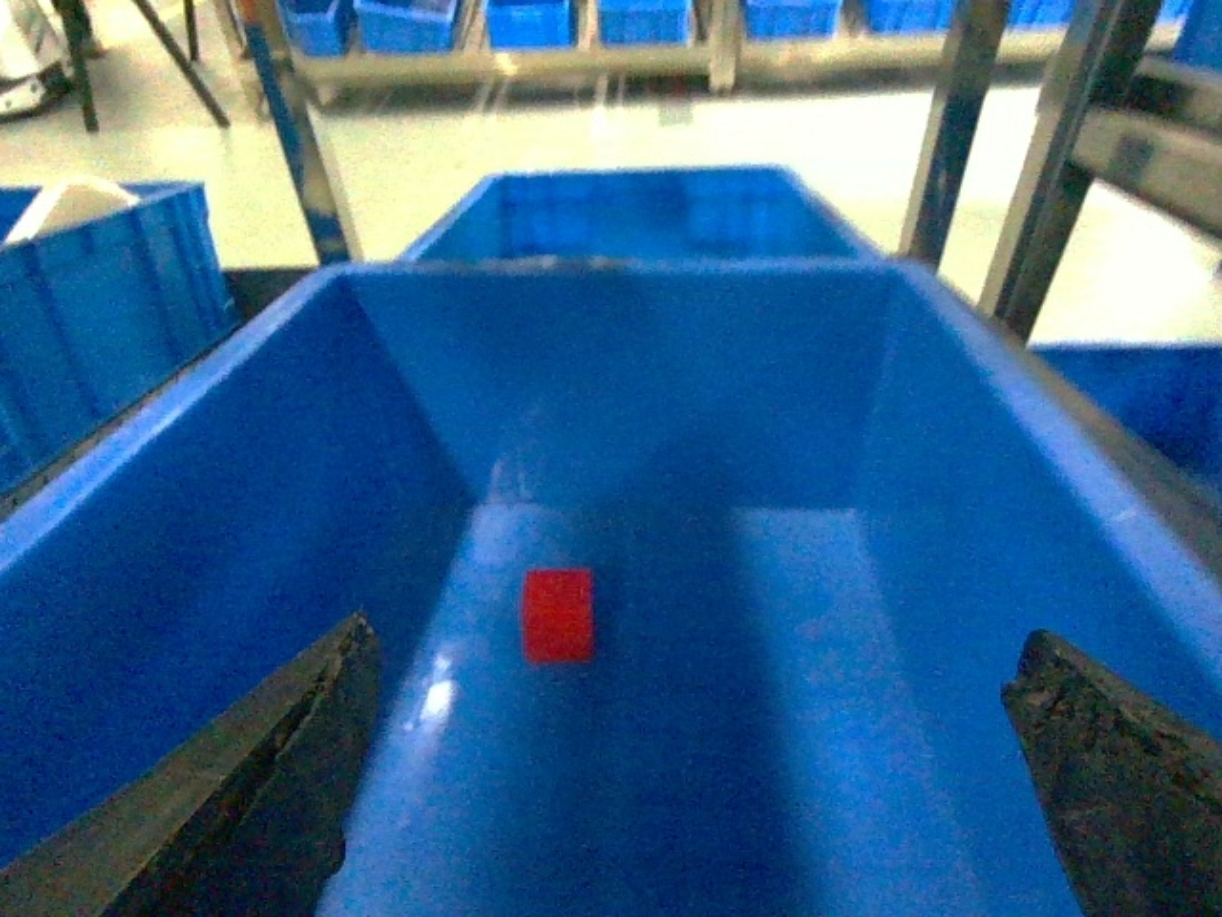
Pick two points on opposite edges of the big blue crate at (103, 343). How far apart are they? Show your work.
Actual size ~ 15.6 cm
Edges: (53, 233), (131, 404)
Size in pixels = sqrt((131 - 53)**2 + (404 - 233)**2) = 188 px
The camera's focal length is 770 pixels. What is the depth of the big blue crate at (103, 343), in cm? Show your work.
Depth = focal length * actual size / size in pixels = 770 * 15.6 / 188 = 63.9 cm
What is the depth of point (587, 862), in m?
0.323
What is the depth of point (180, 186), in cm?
80.8
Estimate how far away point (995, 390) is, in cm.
30.1
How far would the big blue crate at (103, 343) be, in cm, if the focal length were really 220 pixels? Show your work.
Depth = focal length * actual size / size in pixels = 220 * 15.6 / 188 = 18.3 cm
